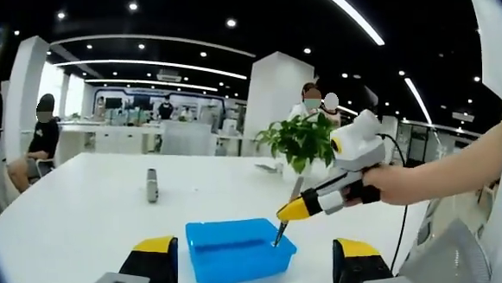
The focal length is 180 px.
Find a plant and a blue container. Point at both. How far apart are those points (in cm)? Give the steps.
Plant: at (301, 138), depth ≈ 71.1 cm
Blue container: at (231, 251), depth ≈ 31.1 cm
Difference across the image ≈ 33.0 cm
Depth difference = 71.1 - 31.1 = 40.0 cm
Distance = √(difference across the image² + depth difference²) = √(33.0² + 40.0²) = 51.9 cm
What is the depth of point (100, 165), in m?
0.620
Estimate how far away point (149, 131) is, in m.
2.349
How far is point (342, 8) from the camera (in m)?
1.289
